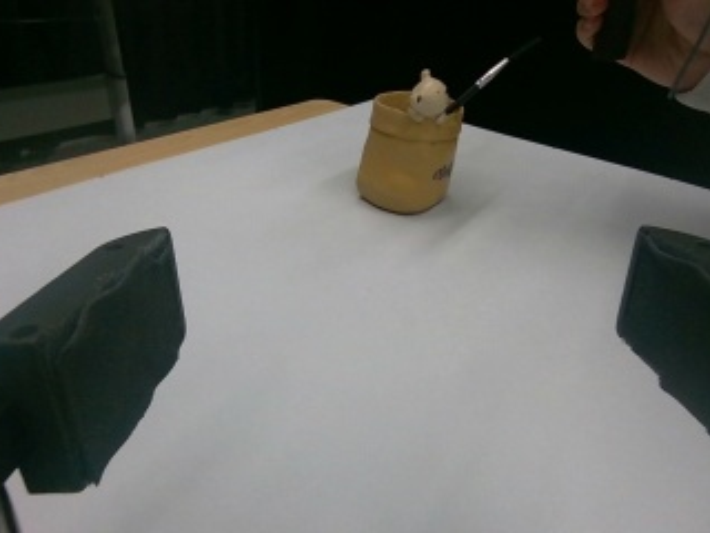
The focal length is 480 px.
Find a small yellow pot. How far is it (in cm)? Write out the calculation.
Location: (407, 163)
Opposite edges: (364, 144), (453, 163)
Span in the image = √((453 - 364)² + (163 - 144)²) = 91 px
Physical span ≈ 7.2 cm
Distance = focal length × physical span / span in the image = 480 × 7.2 / 91 = 38.0 cm
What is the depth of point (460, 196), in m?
0.427
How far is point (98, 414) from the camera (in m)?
0.068
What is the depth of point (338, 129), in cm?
55.4
